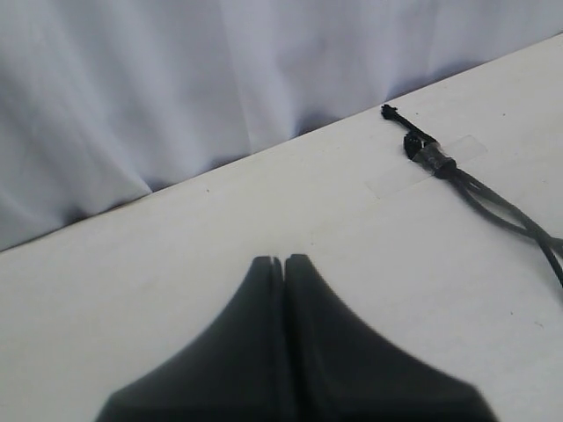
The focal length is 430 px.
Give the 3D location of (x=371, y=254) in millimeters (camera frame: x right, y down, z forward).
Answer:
(92, 63, 433)

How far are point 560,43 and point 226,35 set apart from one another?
47.8 cm

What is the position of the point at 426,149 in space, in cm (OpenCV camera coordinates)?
(16.5, -4.8, 49.2)

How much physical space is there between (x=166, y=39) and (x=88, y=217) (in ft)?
0.783

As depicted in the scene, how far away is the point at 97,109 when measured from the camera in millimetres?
418

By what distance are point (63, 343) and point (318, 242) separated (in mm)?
264

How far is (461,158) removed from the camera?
494 millimetres

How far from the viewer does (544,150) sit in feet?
1.595

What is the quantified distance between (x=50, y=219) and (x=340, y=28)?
0.384 m

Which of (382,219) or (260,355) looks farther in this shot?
(382,219)

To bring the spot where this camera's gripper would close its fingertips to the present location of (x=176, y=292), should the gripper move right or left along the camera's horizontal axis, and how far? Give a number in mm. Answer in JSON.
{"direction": "left", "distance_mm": 105}

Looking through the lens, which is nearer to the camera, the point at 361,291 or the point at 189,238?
the point at 361,291

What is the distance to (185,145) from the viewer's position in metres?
0.498

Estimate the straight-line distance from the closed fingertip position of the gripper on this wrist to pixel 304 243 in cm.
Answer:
33.4

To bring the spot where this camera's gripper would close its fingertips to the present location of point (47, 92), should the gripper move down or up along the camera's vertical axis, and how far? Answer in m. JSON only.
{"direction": "up", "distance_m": 0.115}

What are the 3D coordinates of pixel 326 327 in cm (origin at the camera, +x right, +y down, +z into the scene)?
(0.9, 2.5, 7.9)

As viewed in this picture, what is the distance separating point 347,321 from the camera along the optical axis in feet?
0.269

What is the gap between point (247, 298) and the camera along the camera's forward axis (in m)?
0.091

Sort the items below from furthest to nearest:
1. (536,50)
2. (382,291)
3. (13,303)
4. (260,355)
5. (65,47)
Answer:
(536,50) > (13,303) > (382,291) > (65,47) > (260,355)

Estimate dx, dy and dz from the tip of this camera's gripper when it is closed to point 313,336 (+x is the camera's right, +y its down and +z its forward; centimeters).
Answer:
(0.4, -0.7, -4.4)

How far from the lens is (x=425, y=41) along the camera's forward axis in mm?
538

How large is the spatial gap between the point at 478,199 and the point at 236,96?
27.9 centimetres

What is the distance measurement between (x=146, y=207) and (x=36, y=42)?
0.218 m

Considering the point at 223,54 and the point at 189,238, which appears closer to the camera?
the point at 223,54

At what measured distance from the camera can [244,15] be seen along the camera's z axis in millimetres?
411

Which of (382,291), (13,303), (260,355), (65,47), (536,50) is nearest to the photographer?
(260,355)

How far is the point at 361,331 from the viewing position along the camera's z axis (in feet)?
0.256
